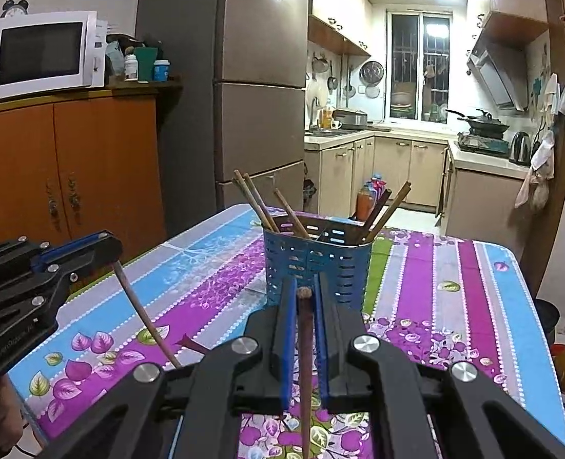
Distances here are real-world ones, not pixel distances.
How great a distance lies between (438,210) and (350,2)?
7.180ft

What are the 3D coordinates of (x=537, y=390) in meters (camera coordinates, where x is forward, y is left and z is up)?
(0.263, -0.316, -0.215)

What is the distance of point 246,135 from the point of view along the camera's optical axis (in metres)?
1.097

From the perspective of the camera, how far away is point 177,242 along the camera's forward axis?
69.2 centimetres

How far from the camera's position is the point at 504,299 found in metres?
0.452

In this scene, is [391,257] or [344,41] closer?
[391,257]

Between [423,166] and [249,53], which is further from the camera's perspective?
[423,166]

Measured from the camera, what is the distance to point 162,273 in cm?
56.8

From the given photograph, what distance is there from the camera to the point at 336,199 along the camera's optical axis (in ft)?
7.487

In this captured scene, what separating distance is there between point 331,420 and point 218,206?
917mm

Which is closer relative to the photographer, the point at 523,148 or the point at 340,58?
the point at 523,148

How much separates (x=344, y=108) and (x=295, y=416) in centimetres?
354.1

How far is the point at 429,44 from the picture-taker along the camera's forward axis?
285.0cm

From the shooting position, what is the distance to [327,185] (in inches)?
81.26

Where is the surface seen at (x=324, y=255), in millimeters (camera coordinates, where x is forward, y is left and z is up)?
(382, -50, -31)

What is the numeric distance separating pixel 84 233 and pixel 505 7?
2.163m

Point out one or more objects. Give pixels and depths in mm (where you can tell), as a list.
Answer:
- white microwave (42,55)
- orange cupboard (47,173): 717 mm
- tall grey fridge (248,65): 1006 mm

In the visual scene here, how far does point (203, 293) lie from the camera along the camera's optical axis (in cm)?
51.2
